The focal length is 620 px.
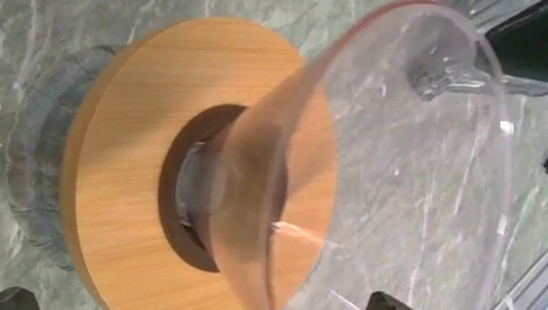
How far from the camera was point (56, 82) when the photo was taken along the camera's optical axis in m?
0.28

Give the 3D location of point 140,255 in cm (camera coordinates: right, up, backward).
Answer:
(-4.4, -3.3, -20.1)

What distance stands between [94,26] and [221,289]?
14.7 cm

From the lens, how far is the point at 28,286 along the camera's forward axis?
0.28 m

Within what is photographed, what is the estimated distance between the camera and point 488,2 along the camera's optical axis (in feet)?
1.50

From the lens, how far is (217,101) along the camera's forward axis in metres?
0.22

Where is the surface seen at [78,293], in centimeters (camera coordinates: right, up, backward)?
(-10.0, -7.0, -30.4)

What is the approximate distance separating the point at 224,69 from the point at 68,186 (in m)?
0.07

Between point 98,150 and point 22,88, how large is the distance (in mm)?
110

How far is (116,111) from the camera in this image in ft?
0.63

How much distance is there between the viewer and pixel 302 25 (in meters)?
0.40

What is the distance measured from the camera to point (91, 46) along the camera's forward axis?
0.30 m

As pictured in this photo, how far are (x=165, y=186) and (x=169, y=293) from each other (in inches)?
1.49

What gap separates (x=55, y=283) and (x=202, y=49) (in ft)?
0.50

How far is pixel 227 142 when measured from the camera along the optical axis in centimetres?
20.0

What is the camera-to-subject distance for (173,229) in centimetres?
20.9

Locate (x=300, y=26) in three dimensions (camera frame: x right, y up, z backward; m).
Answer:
(0.015, 0.077, -0.396)
